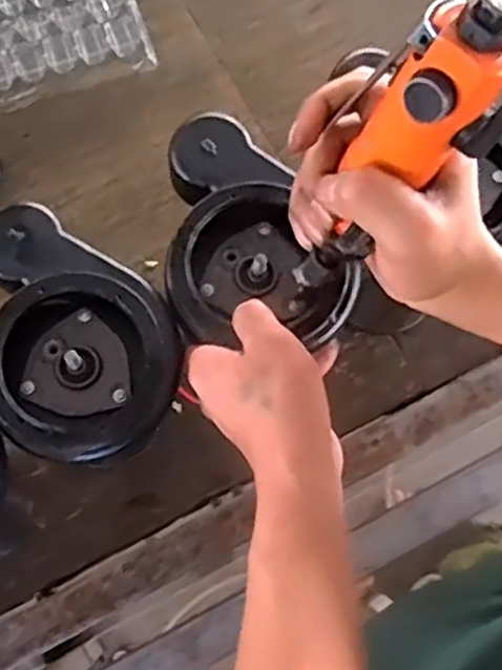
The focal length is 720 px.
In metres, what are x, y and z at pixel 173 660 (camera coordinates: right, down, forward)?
(-0.059, 0.251, 0.544)

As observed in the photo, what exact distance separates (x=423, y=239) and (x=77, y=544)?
404 millimetres

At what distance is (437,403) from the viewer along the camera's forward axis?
63.0cm

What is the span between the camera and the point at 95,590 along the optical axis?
22.36 inches

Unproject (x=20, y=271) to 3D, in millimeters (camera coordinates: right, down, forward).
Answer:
(-146, -40, 449)

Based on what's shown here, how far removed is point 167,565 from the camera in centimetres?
57.3

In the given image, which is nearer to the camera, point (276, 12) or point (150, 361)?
point (150, 361)

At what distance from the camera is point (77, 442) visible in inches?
16.68

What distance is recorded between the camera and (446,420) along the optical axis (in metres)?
0.618

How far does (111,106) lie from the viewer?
2.275 ft

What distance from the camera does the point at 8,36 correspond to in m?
0.685

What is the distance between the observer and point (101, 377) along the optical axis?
0.444m

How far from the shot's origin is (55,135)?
684 mm

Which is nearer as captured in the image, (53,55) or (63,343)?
(63,343)

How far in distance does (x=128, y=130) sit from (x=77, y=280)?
1.011 feet

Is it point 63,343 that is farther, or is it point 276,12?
point 276,12

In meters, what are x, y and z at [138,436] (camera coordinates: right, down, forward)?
(-0.070, 0.062, 0.438)

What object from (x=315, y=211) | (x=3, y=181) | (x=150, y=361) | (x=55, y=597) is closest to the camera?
(x=315, y=211)

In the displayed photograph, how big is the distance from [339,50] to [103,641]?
1062 millimetres

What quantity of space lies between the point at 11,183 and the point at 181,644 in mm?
436

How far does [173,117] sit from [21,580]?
44.7 cm

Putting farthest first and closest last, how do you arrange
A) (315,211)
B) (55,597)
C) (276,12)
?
(276,12)
(55,597)
(315,211)

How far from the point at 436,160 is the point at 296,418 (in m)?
0.141
